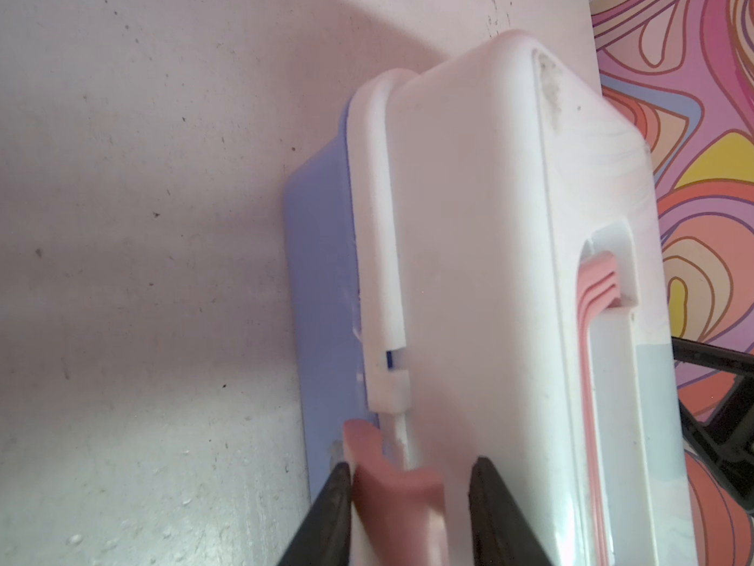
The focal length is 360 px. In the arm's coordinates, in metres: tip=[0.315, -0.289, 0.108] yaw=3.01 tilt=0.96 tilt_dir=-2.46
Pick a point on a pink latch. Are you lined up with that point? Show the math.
Pink latch: pixel (396, 484)
Where the gripper would land, going straight down: (408, 487)
Error right in the picture ≈ -0.010 m
Error up in the picture ≈ 0.004 m
Picture right, in the arm's axes = (cos(yaw), sin(yaw)) = (cos(3.01), sin(3.01)) = (-0.991, 0.131)
Picture up, in the arm's axes = (-sin(yaw), cos(yaw)) = (-0.131, -0.991)
Move = error right * picture right + error up * picture up = -0.010 * (-0.991, 0.131) + 0.004 * (-0.131, -0.991) = (0.009, -0.005) m
Target = tip + move = (0.315, -0.289) + (0.009, -0.005) = (0.324, -0.294) m
Length of the move = sqrt(0.009^2 + (-0.005)^2) = 0.010 m
Lined up (within 0.02 m)? 0.010 < 0.02, so yes
